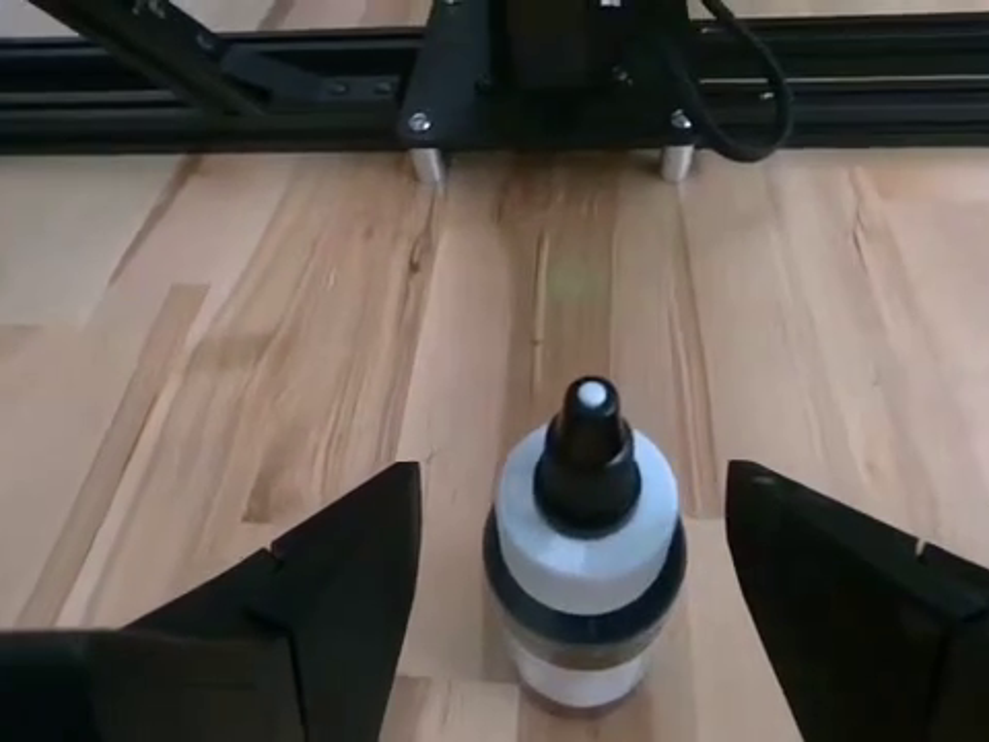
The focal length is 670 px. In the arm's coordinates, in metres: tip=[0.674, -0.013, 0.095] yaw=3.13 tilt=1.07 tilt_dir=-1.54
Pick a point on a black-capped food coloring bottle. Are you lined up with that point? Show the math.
Black-capped food coloring bottle: at (582, 532)
Spot straight below the gripper: (585, 652)
Error right in the image ~ -0.001 m
Error up in the image ~ -0.014 m (measured parallel to the ground, though from here the point appears above the landing spot)
Image right, in the arm's axes = (cos(yaw), sin(yaw)) = (cos(3.13), sin(3.13)) = (-1.000, 0.012)
Image up, in the arm's axes = (-sin(yaw), cos(yaw)) = (-0.012, -1.000)
Move = error right * image right + error up * image up = -0.001 * (-1.000, 0.012) + (-0.014) * (-0.012, -1.000) = (0.001, 0.014) m
Goal = tip + move = (0.674, -0.013) + (0.001, 0.014) = (0.675, 0.001) m
Distance to move = sqrt(0.001**2 + 0.014**2) = 0.014 m
Lined up (within 0.02 m)? 0.014 < 0.02, so yes
